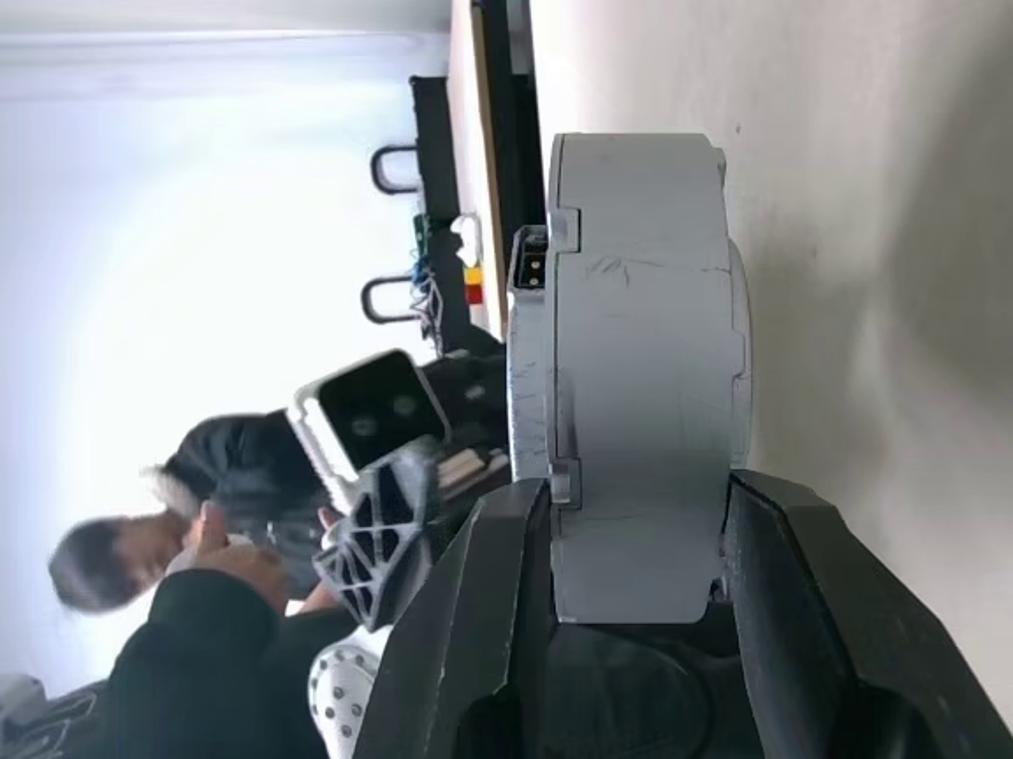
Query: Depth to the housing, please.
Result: around 9.4 centimetres
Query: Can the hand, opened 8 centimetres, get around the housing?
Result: yes
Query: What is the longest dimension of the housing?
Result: around 8.0 centimetres
